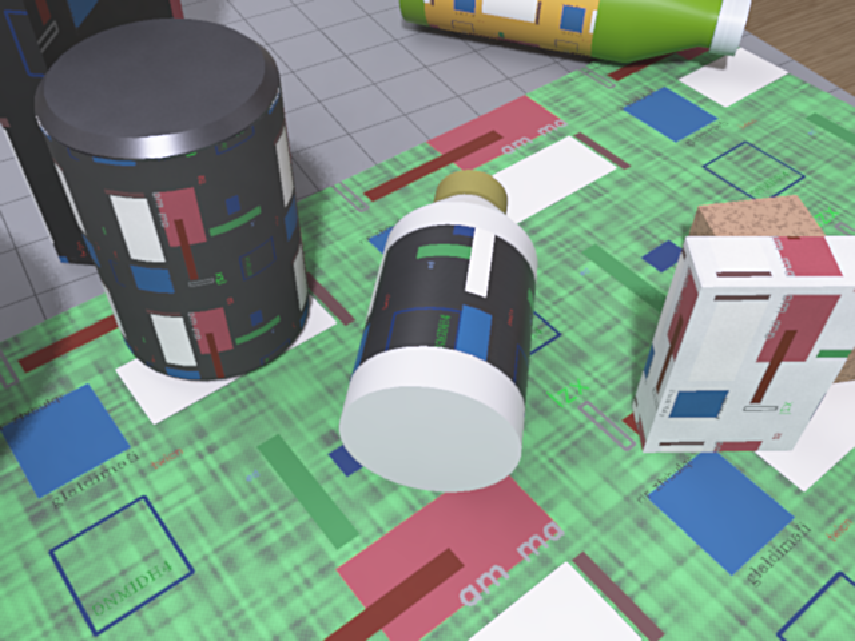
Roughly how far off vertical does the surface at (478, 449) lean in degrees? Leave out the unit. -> 0
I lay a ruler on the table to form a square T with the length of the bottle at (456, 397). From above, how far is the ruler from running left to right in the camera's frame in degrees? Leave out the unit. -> 8
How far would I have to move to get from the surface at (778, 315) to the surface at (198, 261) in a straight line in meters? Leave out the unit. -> 0.177
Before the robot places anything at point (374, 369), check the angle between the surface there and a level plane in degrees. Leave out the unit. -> 40
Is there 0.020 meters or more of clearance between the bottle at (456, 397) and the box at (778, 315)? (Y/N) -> Y
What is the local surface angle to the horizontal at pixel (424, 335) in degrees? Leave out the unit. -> 10
